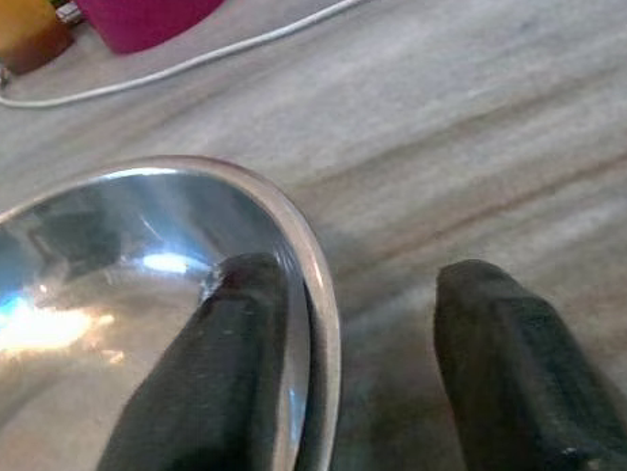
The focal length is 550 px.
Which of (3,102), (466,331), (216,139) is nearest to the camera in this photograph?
(466,331)

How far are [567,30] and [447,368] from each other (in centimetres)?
13.2

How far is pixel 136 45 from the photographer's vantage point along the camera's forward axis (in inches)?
13.14

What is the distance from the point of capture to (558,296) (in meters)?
0.109

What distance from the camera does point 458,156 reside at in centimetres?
15.3

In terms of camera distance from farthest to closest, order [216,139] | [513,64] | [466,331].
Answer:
[216,139]
[513,64]
[466,331]

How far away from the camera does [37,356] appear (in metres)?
0.174

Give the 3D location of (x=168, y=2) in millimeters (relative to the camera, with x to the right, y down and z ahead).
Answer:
(-82, -133, 321)

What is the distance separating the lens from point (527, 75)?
6.58 inches

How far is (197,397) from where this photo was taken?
6.1 cm

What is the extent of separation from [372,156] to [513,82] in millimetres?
49

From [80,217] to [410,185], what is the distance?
4.10 inches

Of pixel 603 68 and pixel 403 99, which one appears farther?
pixel 403 99

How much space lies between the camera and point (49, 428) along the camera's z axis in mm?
153

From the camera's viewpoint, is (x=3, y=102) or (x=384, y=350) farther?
(x=3, y=102)

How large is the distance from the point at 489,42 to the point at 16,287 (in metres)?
0.180

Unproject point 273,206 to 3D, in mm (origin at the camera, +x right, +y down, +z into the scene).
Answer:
(-9, -7, 131)

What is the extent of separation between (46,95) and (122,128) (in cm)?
11.5

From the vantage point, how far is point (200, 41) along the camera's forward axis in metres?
0.307

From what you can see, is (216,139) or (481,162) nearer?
(481,162)

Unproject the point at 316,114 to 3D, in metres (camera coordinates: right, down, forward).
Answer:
(0.001, -0.044, 0.201)

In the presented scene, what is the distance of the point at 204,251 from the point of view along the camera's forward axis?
0.167m

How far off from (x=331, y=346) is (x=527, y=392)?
0.110 feet
